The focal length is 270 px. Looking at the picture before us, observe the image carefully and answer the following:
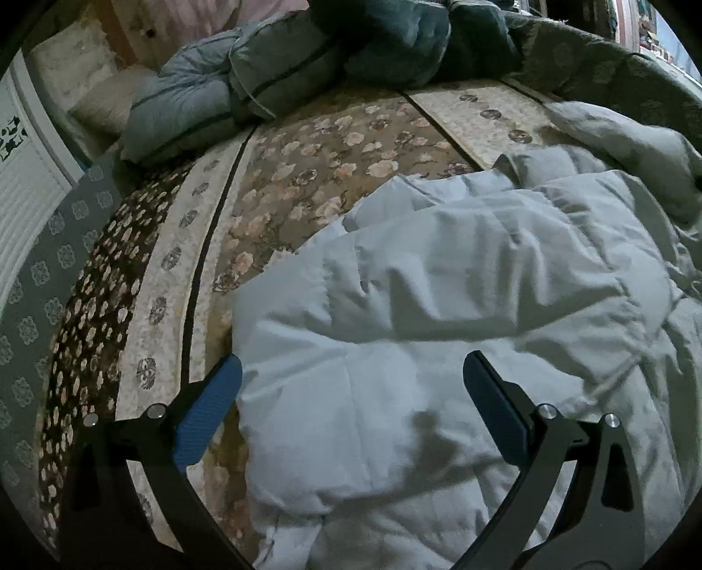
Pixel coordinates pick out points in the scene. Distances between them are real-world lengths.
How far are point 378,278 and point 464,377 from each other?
0.089m

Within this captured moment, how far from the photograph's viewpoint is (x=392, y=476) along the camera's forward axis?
0.100 metres

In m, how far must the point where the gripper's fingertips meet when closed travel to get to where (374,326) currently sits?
0.048

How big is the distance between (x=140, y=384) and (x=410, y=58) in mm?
843

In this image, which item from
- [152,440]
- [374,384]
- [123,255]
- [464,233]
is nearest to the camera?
[152,440]

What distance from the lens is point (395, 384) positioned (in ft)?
0.478

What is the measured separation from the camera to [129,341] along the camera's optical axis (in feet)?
1.079

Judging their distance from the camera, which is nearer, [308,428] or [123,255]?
[308,428]

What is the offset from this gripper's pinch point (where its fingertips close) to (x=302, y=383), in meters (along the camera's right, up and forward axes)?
(-0.028, -0.027, 0.023)

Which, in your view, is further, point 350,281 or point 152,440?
point 350,281

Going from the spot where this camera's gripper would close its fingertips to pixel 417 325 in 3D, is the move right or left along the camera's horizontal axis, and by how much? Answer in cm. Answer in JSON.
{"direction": "right", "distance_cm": 4.3}

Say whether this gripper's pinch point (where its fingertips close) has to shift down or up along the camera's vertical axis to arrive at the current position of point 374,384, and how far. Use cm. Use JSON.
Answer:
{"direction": "down", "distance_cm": 2.4}

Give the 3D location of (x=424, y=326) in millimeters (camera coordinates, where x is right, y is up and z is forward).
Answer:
(47, -29, 167)

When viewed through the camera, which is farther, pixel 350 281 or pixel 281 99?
pixel 281 99

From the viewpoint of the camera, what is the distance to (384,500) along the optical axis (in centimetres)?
9.6

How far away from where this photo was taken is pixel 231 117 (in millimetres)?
641

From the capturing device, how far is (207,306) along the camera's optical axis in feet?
1.046

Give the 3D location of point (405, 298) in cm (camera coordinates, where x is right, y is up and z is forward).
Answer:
(3.5, -1.1, 17.0)

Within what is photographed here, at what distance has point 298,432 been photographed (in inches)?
4.91

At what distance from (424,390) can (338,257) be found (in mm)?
110

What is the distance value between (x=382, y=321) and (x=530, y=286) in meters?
0.101

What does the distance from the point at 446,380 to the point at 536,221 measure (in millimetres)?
126

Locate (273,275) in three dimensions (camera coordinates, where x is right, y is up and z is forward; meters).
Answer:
(-0.060, 0.004, 0.209)

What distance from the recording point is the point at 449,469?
0.321 feet

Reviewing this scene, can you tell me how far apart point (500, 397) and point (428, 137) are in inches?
16.95

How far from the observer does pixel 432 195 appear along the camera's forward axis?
0.256 meters

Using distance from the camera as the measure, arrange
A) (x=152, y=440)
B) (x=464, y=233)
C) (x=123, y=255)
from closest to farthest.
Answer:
(x=152, y=440), (x=464, y=233), (x=123, y=255)
